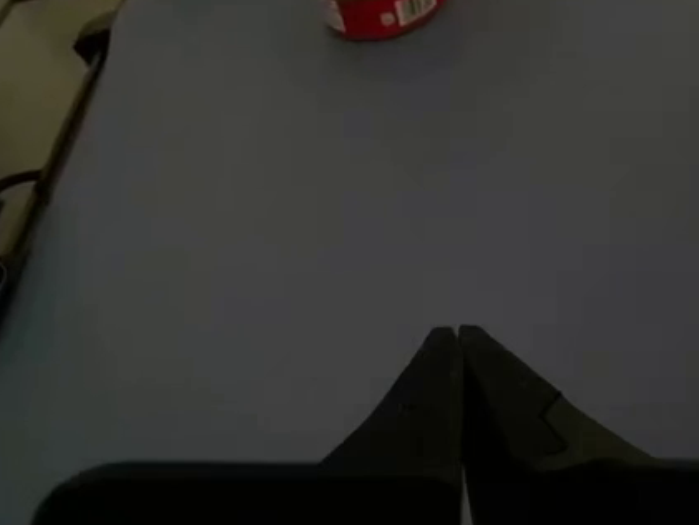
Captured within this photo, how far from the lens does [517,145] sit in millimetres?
261

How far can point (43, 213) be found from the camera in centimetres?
33.8

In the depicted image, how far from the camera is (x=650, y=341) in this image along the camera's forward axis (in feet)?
0.634

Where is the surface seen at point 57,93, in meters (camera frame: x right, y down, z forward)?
(-0.214, -0.124, 0.417)

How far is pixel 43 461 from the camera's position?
0.245m

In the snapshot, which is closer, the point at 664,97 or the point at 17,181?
the point at 664,97

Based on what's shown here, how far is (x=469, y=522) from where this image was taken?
0.180m

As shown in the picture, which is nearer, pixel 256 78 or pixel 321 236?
pixel 321 236

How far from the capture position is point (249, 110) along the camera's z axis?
13.26 inches

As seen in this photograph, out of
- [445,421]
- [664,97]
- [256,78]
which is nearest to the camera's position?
[445,421]

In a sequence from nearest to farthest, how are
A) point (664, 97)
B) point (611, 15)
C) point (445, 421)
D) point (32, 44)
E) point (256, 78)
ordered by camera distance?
point (445, 421) → point (664, 97) → point (611, 15) → point (256, 78) → point (32, 44)

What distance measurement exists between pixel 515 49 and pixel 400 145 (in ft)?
0.301

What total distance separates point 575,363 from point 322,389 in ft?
0.328

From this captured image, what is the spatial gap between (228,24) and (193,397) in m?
0.281

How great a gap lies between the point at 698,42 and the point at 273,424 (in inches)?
11.06

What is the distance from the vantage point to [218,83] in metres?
0.362

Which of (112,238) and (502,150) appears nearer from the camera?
(502,150)

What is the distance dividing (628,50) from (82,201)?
12.63 inches

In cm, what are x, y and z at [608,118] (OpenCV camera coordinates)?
(12.7, -7.1, 25.4)

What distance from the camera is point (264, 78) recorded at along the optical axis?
0.350m

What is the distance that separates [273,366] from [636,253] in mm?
160

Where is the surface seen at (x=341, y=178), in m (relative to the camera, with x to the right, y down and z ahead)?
(-0.004, -0.044, 0.284)

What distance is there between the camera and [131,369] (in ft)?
0.844
